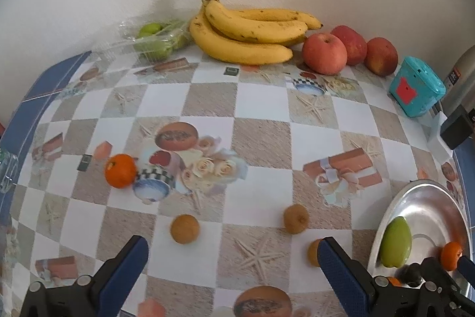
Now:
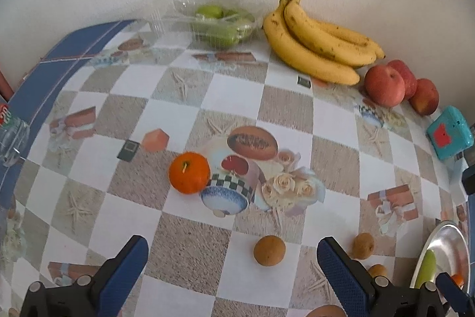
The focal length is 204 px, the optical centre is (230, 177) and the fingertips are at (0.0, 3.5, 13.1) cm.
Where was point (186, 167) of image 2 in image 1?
[112, 166]
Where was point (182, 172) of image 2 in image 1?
[109, 171]
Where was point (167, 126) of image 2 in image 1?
[110, 138]
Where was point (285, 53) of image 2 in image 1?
[210, 49]
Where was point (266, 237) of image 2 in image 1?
[178, 216]
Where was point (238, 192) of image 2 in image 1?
[161, 181]
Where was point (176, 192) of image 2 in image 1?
[114, 189]
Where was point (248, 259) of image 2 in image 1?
[169, 239]
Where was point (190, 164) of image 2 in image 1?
[115, 163]
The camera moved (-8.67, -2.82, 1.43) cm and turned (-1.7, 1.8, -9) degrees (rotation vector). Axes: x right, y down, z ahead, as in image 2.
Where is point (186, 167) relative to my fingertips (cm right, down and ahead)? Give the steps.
Same point in image 1: (112, 166)
Lens distortion: too large to triangulate
Depth ≈ 16.7 cm
Right of the camera = (x - centre x) · depth / focal length = (186 - 230) · 16.7 / 204 = -3.6 cm
Down from the camera = (y - centre y) · depth / focal length = (167 - 177) · 16.7 / 204 = -0.8 cm
Offset = (right, down, depth) - fingertips = (-3.6, -0.8, 16.7) - (0.0, 3.5, 13.1) = (-3.6, -4.3, 3.6) cm
Between the fingers? no
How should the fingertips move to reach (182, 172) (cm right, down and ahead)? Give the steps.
Same point in image 1: (109, 171)
Lens distortion: too large to triangulate
Depth ≈ 16.6 cm
Right of the camera = (x - centre x) · depth / focal length = (182 - 230) · 16.6 / 204 = -3.9 cm
Down from the camera = (y - centre y) · depth / focal length = (172 - 177) · 16.6 / 204 = -0.4 cm
Offset = (right, down, depth) - fingertips = (-3.9, -0.4, 16.6) - (0.0, 3.5, 13.1) = (-3.9, -3.9, 3.5) cm
Between the fingers? no
